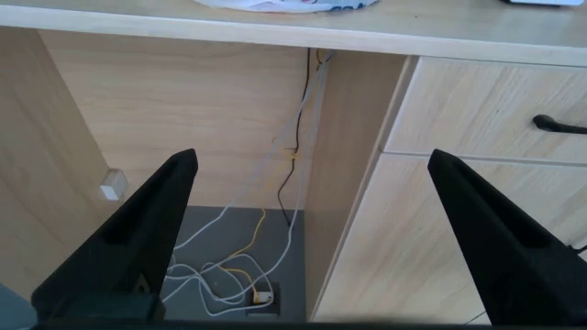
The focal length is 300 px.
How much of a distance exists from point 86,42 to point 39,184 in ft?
1.32

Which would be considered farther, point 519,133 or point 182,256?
point 182,256

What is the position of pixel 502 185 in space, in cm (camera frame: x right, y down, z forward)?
(28.5, 1.8, 43.2)

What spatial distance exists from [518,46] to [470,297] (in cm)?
64.4

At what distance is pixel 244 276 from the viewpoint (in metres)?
1.15

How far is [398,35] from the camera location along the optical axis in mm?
276

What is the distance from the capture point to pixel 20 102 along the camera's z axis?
770mm

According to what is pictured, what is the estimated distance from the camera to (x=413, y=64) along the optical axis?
0.30 metres

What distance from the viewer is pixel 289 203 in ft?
4.25

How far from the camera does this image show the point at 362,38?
277mm

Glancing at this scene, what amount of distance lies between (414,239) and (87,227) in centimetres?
104.9

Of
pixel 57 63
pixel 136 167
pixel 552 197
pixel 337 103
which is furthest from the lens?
pixel 136 167

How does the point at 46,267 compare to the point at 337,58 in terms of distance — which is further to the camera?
the point at 46,267

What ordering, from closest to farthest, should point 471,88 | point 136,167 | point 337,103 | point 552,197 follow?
1. point 471,88
2. point 552,197
3. point 337,103
4. point 136,167

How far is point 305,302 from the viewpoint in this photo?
3.639 feet

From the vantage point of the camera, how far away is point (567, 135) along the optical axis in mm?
364

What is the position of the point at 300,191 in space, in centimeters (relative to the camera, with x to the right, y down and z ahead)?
(2.1, 7.4, 123.4)

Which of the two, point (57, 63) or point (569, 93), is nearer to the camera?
point (569, 93)

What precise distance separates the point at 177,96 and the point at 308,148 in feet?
1.48

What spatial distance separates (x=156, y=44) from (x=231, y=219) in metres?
0.72

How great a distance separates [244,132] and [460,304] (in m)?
0.78

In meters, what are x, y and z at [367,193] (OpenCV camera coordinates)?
(0.103, 0.031, 0.445)

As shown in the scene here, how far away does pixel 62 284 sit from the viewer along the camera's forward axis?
0.07 m
